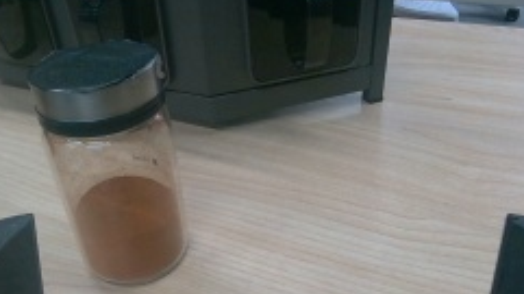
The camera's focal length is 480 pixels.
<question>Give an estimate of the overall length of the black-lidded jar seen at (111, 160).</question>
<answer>~11.2 cm</answer>
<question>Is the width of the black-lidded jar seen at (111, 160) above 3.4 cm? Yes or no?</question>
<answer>Yes</answer>
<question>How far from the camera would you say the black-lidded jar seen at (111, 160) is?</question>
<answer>~19.8 cm</answer>
